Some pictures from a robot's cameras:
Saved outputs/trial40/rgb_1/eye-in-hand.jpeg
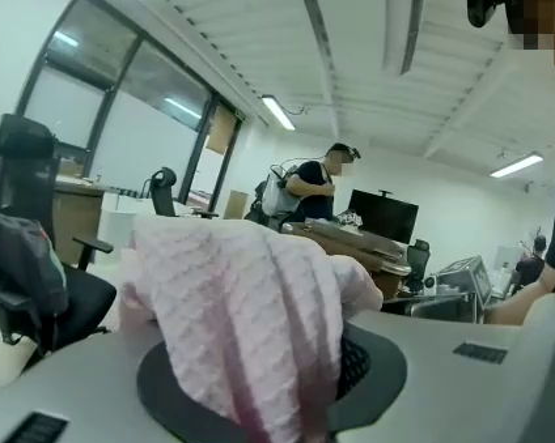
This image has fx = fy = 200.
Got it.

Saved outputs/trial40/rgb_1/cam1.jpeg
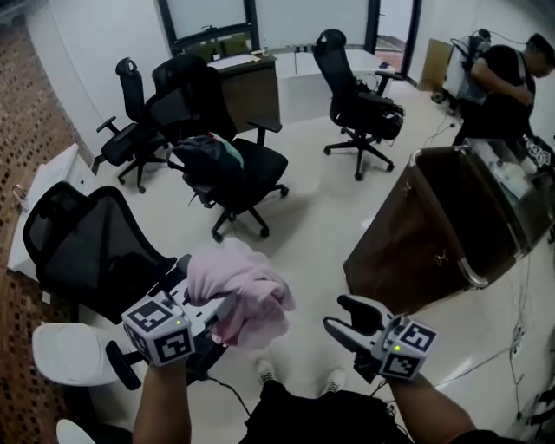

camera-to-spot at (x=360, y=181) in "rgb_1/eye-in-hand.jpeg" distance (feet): 13.0
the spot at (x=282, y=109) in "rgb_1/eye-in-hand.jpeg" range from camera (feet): 9.4
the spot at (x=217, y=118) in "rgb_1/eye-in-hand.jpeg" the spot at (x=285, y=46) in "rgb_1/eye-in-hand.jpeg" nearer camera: spot at (x=285, y=46) in "rgb_1/eye-in-hand.jpeg"
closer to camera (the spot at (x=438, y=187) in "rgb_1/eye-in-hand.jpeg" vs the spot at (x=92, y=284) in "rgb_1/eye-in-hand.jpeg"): spot at (x=92, y=284) in "rgb_1/eye-in-hand.jpeg"
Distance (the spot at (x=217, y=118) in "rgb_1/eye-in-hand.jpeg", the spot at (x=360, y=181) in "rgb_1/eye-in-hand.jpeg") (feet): 10.5
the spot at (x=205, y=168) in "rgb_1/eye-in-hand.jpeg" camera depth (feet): 11.7
